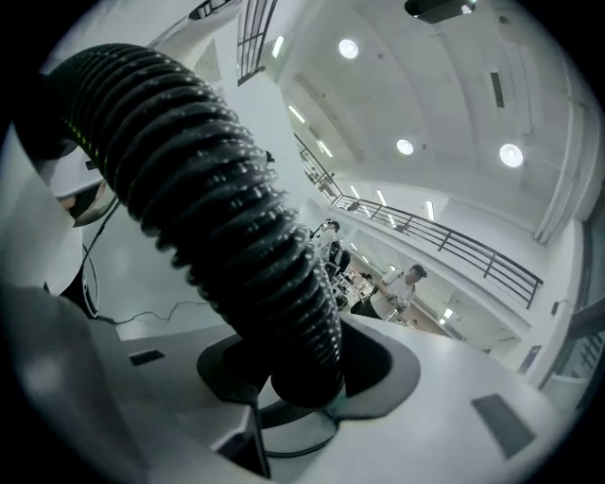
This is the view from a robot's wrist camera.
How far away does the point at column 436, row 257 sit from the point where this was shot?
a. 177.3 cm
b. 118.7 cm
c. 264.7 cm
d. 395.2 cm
c
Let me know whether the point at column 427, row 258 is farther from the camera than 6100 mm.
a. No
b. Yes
a
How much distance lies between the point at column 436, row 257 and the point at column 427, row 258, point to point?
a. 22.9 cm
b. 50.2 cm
a
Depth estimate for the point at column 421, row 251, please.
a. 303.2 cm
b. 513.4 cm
a
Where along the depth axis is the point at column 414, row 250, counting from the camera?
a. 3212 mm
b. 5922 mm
a
